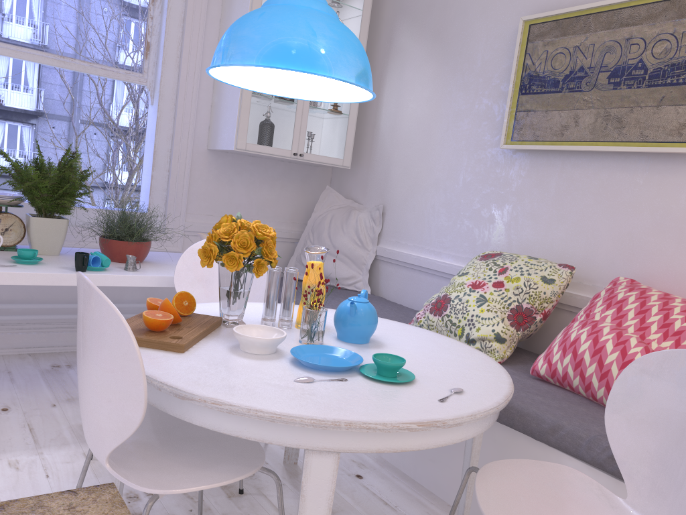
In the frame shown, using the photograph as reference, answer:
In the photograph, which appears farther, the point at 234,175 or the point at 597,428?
the point at 234,175

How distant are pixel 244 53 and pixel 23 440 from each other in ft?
5.44

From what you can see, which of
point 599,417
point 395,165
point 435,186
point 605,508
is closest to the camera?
point 605,508

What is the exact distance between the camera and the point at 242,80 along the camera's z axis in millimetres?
2163

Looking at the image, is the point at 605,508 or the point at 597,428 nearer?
the point at 605,508

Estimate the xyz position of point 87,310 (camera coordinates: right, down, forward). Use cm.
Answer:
(-53, 11, 123)

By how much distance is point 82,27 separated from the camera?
3.30 metres

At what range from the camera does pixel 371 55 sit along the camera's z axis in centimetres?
391

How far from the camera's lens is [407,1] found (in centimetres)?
364

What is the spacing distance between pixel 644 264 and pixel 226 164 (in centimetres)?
246

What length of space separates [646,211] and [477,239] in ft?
2.91

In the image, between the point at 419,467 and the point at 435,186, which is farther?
the point at 435,186

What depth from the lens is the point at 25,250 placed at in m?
2.51

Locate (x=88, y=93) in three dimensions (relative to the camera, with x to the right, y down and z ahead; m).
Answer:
(-2.69, -1.74, 6.29)

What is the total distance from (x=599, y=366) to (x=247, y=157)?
257 centimetres

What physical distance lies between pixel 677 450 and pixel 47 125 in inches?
251

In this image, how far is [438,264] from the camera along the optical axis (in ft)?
10.8

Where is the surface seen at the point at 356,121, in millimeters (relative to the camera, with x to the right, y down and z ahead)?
(93, -916, 4013)

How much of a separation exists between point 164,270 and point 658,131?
2.16 meters

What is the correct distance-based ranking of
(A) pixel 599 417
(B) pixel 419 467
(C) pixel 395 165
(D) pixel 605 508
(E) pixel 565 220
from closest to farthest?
(D) pixel 605 508, (A) pixel 599 417, (B) pixel 419 467, (E) pixel 565 220, (C) pixel 395 165

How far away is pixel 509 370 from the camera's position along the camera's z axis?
2305 millimetres

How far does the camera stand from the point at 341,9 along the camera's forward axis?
3602mm

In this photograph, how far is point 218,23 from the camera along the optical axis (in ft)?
11.8
